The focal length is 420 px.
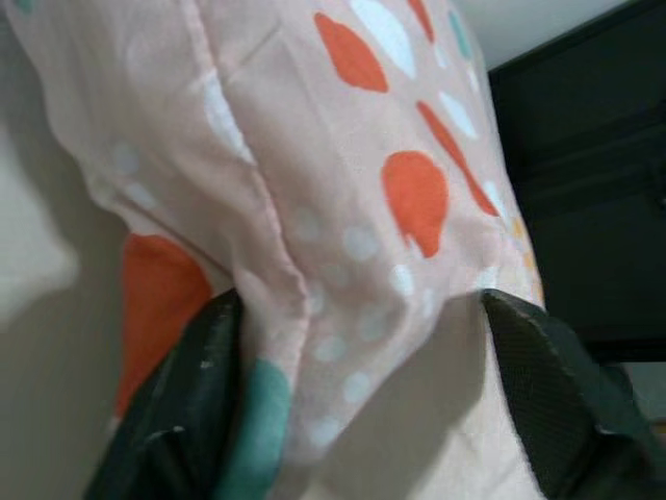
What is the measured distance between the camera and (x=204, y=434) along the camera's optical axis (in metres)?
0.069

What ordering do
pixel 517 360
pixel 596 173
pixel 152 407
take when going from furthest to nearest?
1. pixel 596 173
2. pixel 517 360
3. pixel 152 407

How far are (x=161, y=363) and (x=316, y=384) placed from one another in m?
0.028

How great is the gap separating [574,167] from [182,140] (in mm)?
900

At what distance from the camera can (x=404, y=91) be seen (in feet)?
0.362

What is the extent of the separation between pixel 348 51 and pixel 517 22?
0.967 meters

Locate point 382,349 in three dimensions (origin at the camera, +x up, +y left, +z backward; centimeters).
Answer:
(-2.0, -1.0, -8.2)

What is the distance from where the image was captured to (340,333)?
81mm

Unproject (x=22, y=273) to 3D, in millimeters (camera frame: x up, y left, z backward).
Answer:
(-9, 97, -131)

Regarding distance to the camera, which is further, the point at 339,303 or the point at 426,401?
the point at 426,401

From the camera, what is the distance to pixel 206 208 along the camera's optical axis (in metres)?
0.083

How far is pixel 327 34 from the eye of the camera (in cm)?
8.7

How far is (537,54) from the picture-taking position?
0.933 metres

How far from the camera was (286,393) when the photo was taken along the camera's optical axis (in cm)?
7.8

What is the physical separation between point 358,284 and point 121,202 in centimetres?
6.0

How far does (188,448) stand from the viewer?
0.215ft

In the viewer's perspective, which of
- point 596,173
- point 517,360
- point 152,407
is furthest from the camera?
point 596,173

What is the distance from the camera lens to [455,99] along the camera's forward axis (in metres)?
0.155

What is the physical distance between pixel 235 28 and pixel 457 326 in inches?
3.28

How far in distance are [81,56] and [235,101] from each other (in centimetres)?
3.7

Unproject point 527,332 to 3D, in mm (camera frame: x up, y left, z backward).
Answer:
(-18, -41, -88)

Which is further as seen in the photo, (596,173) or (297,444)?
(596,173)
